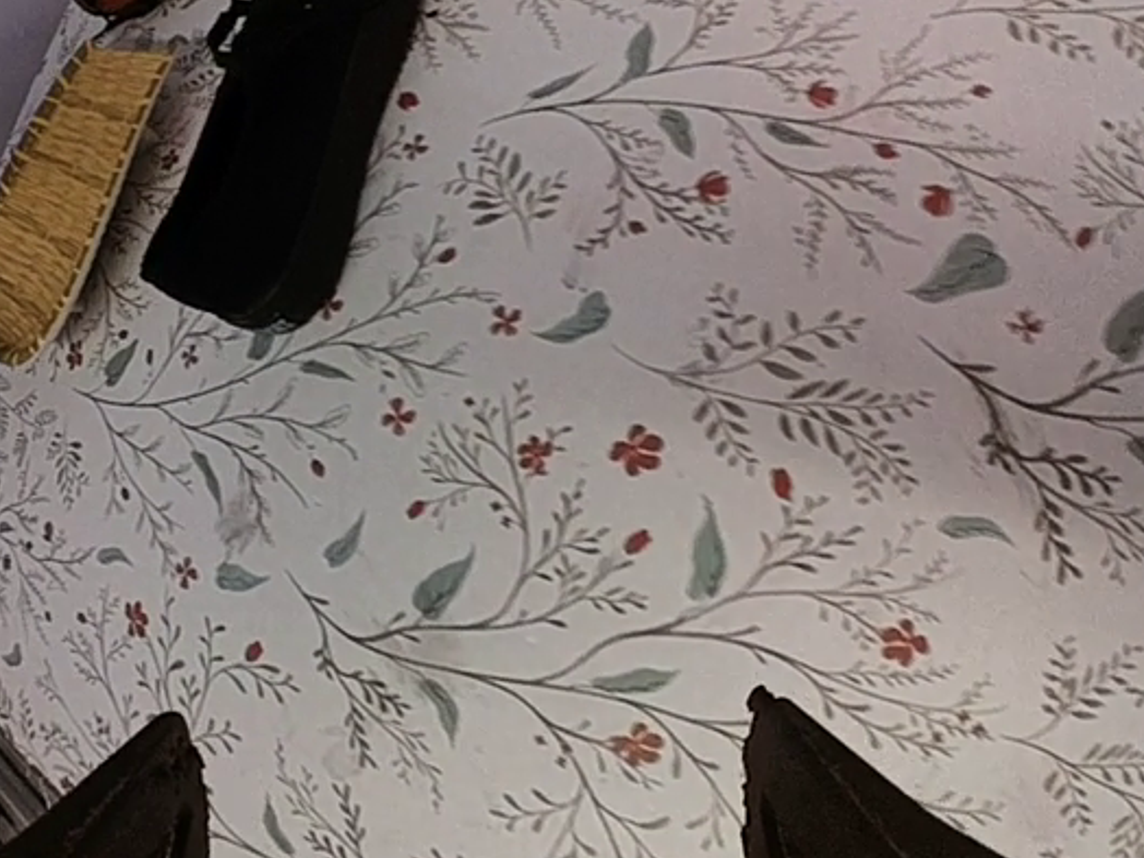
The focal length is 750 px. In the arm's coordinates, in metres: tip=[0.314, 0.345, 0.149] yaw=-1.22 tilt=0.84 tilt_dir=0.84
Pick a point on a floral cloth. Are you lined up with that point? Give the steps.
Floral cloth: at (730, 370)
Where the gripper would land if it went straight down: (686, 645)
Gap right in the image ≈ 0.020 m
Gap up in the image ≈ 0.084 m
Image right, in the arm's axes = (cos(yaw), sin(yaw)) = (cos(-1.22), sin(-1.22)) = (0.344, -0.939)
Image up, in the arm's axes = (-sin(yaw), cos(yaw)) = (0.939, 0.344)
Move = gap right × image right + gap up × image up = 0.020 × (0.344, -0.939) + 0.084 × (0.939, 0.344) = (0.086, 0.010) m
New position = tip + move = (0.314, 0.345) + (0.086, 0.010) = (0.400, 0.355) m
Distance to move = √(0.086² + 0.010²) = 0.087 m
Lined up (within 0.02 m)? 0.087 ≥ 0.02, so no
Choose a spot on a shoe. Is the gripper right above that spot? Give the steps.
Shoe: at (249, 245)
Where the gripper would land if it went straight down: (686, 645)
Gap right in the image ≈ -0.153 m
Gap up in the image ≈ 0.155 m
Image right, in the arm's axes = (cos(yaw), sin(yaw)) = (cos(-1.22), sin(-1.22)) = (0.344, -0.939)
Image up, in the arm's axes = (-sin(yaw), cos(yaw)) = (0.939, 0.344)
Move = gap right × image right + gap up × image up = -0.153 × (0.344, -0.939) + 0.155 × (0.939, 0.344) = (0.093, 0.197) m
New position = tip + move = (0.314, 0.345) + (0.093, 0.197) = (0.407, 0.542) m
Distance to move = √(0.093² + 0.197²) = 0.218 m
Lined up (within 0.02 m)? 0.218 ≥ 0.02, so no
